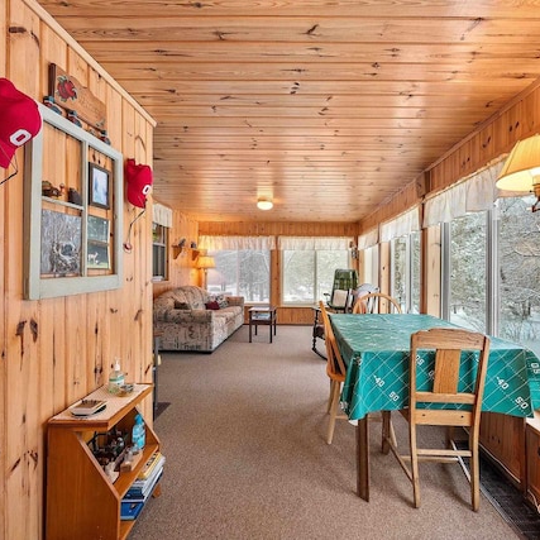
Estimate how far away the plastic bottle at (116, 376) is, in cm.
157.6
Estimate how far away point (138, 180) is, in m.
1.81
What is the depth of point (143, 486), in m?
1.55
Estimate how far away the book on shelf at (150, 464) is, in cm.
167.6
